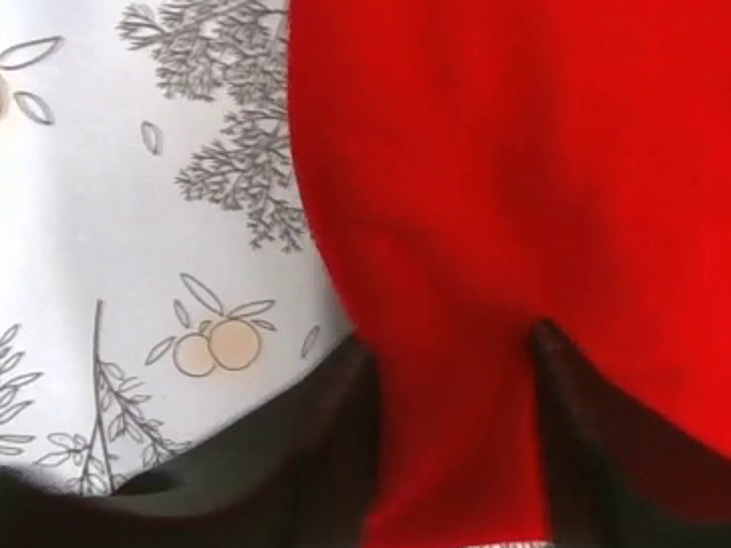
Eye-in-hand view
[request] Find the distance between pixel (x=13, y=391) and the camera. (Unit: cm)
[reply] 15.5 cm
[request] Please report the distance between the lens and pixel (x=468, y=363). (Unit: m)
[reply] 0.146 m
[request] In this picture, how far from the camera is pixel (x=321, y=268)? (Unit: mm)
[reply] 150 mm
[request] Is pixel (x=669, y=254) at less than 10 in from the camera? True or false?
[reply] True
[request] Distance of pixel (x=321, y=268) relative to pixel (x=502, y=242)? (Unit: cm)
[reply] 3.4 cm
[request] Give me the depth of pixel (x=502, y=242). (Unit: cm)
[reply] 14.2 cm
